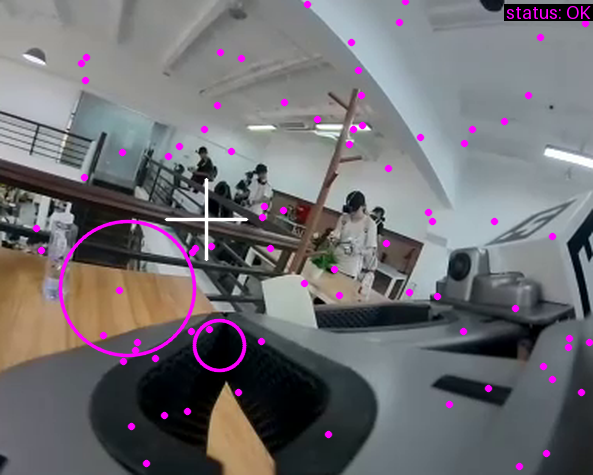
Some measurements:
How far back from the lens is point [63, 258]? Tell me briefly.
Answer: It's about 0.36 m away.
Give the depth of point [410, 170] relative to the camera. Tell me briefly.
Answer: 4.43 m from the camera.
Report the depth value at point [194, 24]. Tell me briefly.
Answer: Somewhere near 2.63 m.
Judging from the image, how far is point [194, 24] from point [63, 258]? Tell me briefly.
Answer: Around 4.35 m.
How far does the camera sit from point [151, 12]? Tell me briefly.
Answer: Roughly 2.30 m.
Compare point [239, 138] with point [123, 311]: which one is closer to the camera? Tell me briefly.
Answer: I'd say point [123, 311].
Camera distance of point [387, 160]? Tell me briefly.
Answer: Roughly 4.69 m.
